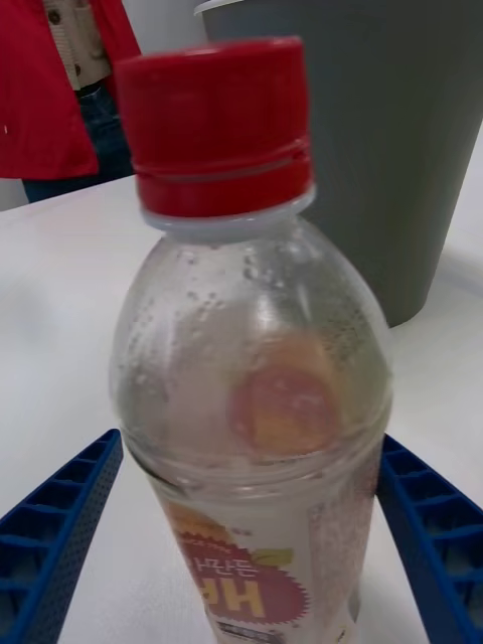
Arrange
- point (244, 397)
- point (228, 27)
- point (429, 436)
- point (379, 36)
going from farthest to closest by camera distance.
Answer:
point (429, 436), point (228, 27), point (379, 36), point (244, 397)

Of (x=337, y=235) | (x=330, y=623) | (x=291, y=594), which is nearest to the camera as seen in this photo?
(x=291, y=594)

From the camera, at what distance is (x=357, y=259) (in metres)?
0.28

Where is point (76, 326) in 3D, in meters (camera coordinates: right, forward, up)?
(-0.155, 0.381, -0.001)

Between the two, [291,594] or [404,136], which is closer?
[291,594]

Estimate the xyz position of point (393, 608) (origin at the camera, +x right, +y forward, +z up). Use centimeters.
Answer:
(6.9, 17.1, -12.4)

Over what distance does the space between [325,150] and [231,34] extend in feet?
0.26

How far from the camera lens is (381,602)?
173mm

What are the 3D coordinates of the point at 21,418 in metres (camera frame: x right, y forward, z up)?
(-0.157, 0.286, -0.068)

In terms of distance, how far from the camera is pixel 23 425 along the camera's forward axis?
0.28 meters

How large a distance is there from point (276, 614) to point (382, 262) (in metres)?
0.23

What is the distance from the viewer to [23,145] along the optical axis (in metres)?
0.87

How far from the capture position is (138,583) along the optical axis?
188 mm

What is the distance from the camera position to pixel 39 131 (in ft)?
2.81

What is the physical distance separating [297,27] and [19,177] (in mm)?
930

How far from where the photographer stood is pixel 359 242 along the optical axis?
0.27 meters

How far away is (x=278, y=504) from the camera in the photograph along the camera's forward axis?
0.269 ft

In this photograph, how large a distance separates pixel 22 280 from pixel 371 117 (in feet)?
1.40

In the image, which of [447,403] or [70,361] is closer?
[447,403]

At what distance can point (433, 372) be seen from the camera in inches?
11.13

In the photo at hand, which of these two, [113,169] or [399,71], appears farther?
[113,169]

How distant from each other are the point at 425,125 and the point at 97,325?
12.19 inches

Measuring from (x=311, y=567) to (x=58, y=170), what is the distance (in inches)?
39.37
